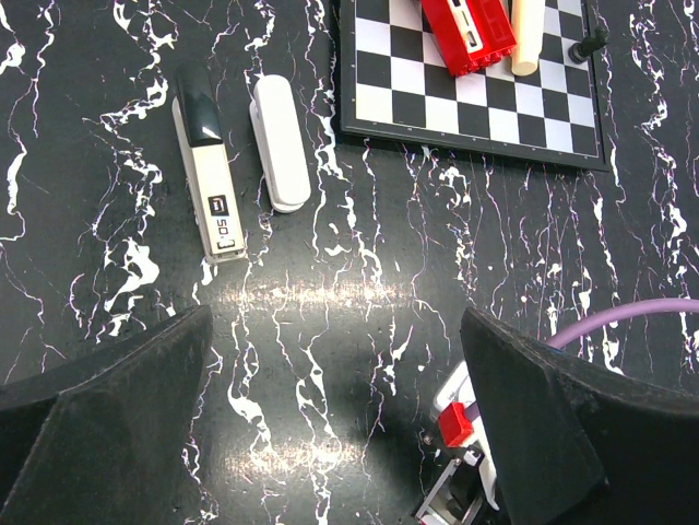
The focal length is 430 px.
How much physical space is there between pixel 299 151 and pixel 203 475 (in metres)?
0.26

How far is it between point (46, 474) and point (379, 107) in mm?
390

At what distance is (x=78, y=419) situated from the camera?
7.4 cm

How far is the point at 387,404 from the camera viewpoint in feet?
1.24

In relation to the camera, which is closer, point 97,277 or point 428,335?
point 97,277

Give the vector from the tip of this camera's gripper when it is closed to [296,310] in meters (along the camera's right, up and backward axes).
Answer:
(-0.037, -0.019, -0.218)

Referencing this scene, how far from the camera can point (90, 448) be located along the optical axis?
0.08 metres

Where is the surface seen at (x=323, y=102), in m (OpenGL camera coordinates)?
(-0.017, 0.156, -0.408)

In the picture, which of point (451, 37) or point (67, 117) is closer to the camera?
point (67, 117)

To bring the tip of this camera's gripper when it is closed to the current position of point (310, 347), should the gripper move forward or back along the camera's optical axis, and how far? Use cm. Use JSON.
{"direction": "forward", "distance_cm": 21.6}

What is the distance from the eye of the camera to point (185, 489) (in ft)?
1.05

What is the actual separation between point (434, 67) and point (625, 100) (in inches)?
11.24

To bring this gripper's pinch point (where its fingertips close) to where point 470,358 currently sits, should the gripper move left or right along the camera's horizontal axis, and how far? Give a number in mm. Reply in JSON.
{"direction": "right", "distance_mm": 44}

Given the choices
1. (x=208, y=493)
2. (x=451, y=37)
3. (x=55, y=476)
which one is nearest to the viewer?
(x=55, y=476)

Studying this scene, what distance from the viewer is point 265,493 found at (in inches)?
13.20

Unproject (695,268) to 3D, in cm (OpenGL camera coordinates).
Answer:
(43.5, -0.3, -51.9)

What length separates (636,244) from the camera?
497 millimetres

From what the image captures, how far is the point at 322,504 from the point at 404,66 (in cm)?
40.4

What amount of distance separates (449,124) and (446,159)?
0.04 metres

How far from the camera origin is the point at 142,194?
34.6cm

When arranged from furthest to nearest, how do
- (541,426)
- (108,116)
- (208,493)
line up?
1. (108,116)
2. (208,493)
3. (541,426)

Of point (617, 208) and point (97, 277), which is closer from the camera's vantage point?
point (97, 277)

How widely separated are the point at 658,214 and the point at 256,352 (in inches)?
19.80

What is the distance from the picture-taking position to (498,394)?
0.376 feet

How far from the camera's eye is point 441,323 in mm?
406

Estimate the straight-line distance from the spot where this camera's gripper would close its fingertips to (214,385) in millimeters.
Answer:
226

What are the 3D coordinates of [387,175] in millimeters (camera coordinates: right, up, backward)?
(44, 87, -415)
